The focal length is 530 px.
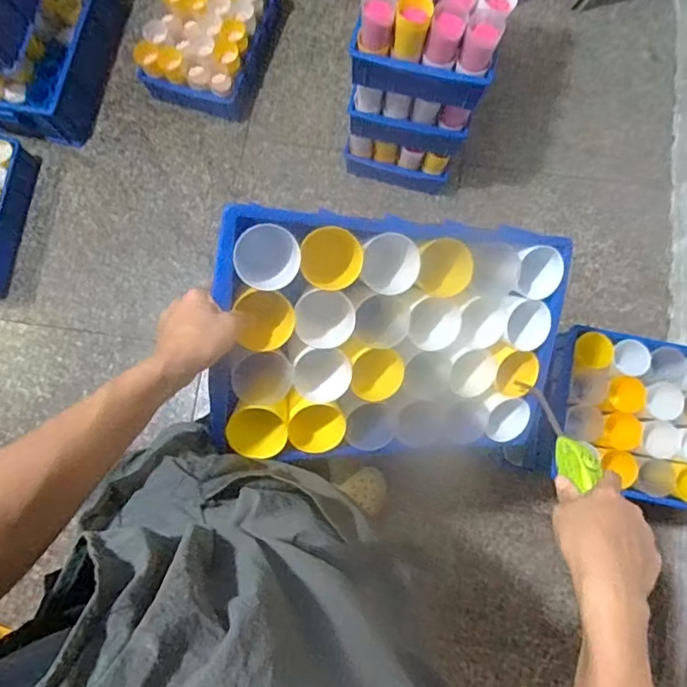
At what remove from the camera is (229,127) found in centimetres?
142.9

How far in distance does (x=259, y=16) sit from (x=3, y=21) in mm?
574

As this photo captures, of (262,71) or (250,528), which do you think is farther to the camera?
(262,71)

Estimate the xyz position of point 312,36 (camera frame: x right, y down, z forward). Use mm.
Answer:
(-85, -847, 1447)

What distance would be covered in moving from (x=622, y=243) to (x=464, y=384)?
0.954m

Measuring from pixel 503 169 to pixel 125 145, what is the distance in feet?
3.320

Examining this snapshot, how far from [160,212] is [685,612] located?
1.538 metres

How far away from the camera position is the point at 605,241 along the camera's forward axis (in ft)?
4.449

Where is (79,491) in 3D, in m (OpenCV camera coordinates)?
(-0.193, 0.108, 0.394)

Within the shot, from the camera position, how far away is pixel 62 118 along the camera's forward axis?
1.324m

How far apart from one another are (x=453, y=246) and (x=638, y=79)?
1205mm

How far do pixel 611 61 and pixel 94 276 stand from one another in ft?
4.825

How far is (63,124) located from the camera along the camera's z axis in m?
1.343

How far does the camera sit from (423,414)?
0.647m

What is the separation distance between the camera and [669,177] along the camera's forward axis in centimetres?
135.8

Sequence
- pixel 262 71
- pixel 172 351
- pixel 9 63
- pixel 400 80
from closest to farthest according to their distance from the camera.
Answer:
pixel 172 351
pixel 400 80
pixel 9 63
pixel 262 71

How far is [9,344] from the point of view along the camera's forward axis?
1.344 meters

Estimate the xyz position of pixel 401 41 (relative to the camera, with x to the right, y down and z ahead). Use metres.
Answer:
(0.103, -0.538, 0.934)

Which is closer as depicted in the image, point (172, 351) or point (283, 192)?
point (172, 351)

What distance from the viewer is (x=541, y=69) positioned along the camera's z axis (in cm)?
139.3

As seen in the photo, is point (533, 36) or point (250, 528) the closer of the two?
point (250, 528)

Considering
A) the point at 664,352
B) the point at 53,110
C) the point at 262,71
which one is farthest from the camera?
the point at 262,71

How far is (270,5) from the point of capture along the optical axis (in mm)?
1368
